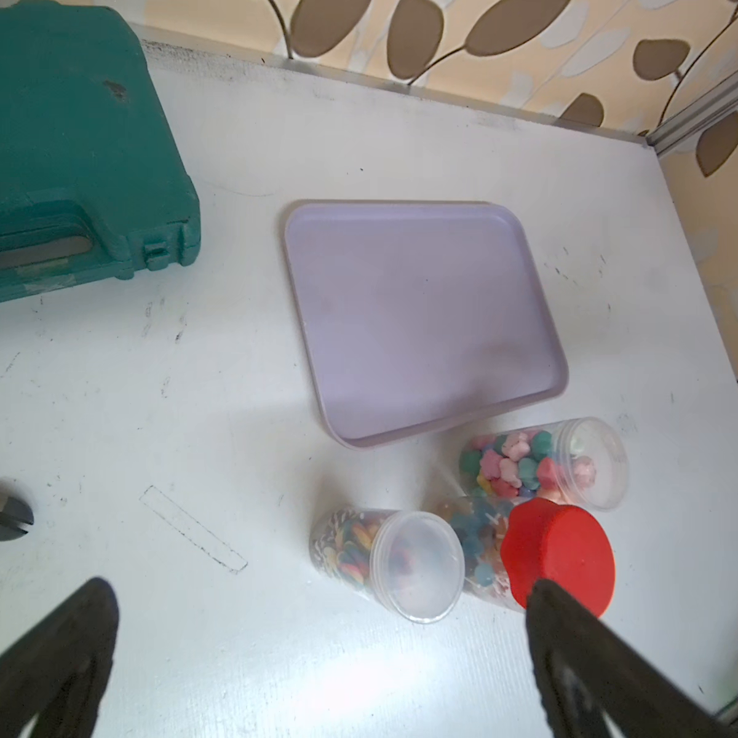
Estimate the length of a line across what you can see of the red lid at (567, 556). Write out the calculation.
True span ≈ 7.3 cm
Edges: (500, 548), (614, 563)
Span in pixels = √((614 - 500)² + (563 - 548)²) = 115 px
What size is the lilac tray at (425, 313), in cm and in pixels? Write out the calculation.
True span ≈ 22.5 cm
Edges: (399, 203), (453, 426)
Span in pixels = √((453 - 399)² + (426 - 203)²) = 229 px
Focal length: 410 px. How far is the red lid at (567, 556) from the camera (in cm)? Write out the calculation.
Depth = focal length × true span / span in pixels = 410 × 7.3 / 115 = 26.0 cm
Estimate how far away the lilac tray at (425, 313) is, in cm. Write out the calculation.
Depth = focal length × true span / span in pixels = 410 × 22.5 / 229 = 40.3 cm
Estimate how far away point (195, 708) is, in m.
0.27
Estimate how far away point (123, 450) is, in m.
0.29
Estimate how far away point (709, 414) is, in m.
0.57
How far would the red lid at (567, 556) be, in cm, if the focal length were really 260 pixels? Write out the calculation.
Depth = focal length × true span / span in pixels = 260 × 7.3 / 115 = 16.5 cm
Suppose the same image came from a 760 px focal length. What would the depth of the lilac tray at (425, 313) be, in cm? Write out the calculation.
Depth = focal length × true span / span in pixels = 760 × 22.5 / 229 = 74.7 cm
